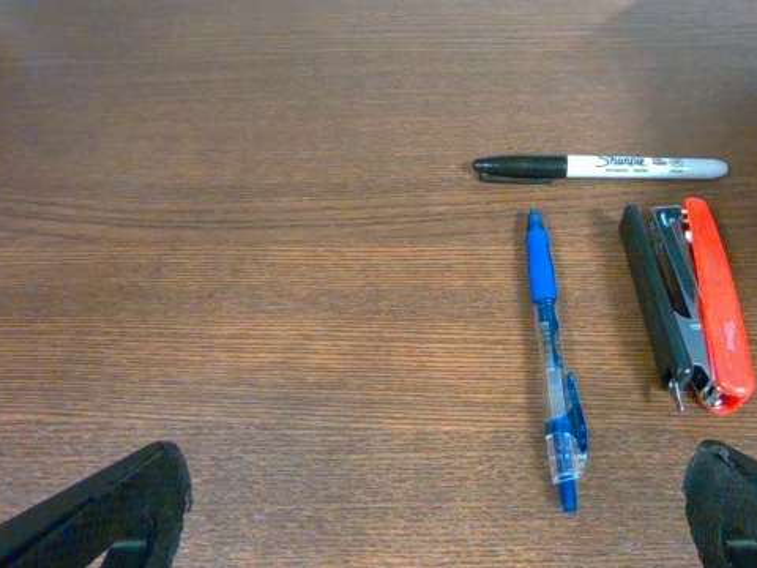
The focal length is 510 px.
[request] Robot, is the blue pen located at column 565, row 418 under 20 centimetres from your finger tips?
[reply] yep
